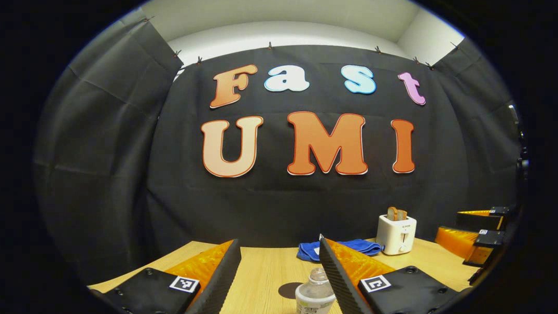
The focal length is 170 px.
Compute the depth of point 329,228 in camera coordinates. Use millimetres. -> 670
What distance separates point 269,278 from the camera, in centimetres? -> 39.6
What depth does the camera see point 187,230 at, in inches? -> 27.2
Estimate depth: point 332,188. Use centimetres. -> 68.6
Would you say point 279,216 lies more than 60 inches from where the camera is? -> No.
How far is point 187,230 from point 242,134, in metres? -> 0.630
